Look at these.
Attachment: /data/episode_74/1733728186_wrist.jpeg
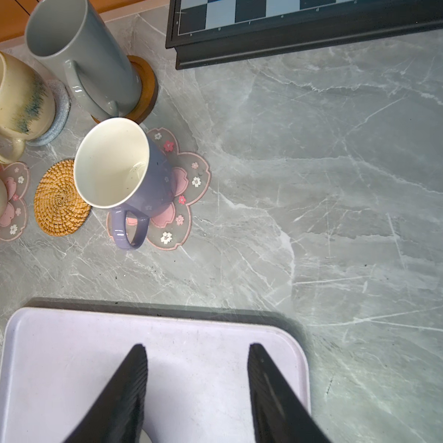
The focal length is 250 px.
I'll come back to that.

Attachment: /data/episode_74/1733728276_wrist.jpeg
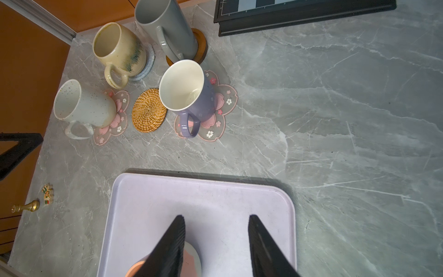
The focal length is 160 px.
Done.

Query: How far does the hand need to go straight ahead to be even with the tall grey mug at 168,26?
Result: 26.8 cm.
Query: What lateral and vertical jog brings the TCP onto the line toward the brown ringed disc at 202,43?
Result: Left: 3.7 cm; up: 10.5 cm.
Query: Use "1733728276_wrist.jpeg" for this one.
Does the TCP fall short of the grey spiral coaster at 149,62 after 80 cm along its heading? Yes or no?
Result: No.
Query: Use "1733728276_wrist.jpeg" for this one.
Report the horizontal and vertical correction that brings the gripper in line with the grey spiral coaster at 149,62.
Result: Left: 18.6 cm; up: 6.4 cm.
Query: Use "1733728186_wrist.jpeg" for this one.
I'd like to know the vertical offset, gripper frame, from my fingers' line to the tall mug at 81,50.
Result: Up: 11.5 cm.
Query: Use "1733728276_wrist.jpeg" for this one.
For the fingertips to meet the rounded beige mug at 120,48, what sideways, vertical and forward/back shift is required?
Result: Left: 21.2 cm; up: 9.5 cm; forward: 31.4 cm.
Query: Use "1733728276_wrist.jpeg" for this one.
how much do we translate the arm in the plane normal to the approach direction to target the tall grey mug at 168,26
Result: Left: 9.0 cm; up: 12.6 cm.
